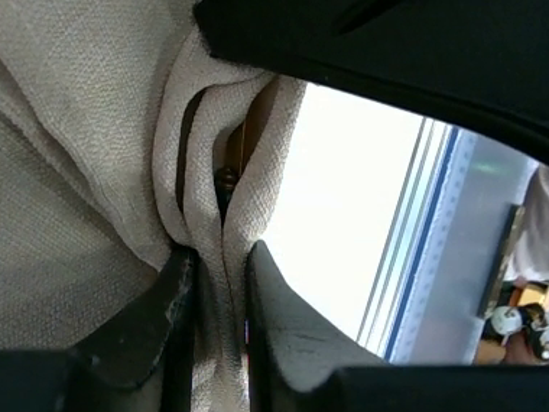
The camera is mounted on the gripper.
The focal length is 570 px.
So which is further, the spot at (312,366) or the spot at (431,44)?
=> spot at (431,44)
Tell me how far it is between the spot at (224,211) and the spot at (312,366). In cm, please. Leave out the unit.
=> 6.8
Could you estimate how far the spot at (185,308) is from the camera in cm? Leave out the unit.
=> 10.0
